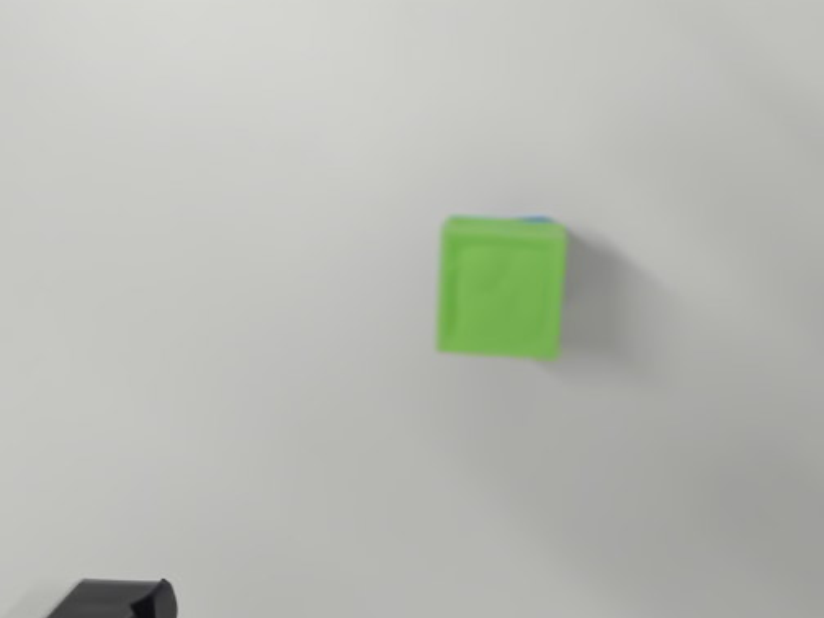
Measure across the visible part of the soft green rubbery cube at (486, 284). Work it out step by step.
Physical size: about 5.2 cm
Opposite edges: (441, 281), (562, 290)
Size in the image = sqrt((562 - 441)^2 + (290 - 281)^2) = 121 px
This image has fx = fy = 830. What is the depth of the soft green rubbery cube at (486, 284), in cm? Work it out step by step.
Depth = focal length * physical size / size in the image = 830 * 5.2 / 121 = 35.7 cm
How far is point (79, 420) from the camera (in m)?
0.462
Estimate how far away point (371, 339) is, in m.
0.457
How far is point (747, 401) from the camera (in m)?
0.465
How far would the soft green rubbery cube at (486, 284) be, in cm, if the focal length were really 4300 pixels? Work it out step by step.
Depth = focal length * physical size / size in the image = 4300 * 5.2 / 121 = 184.8 cm
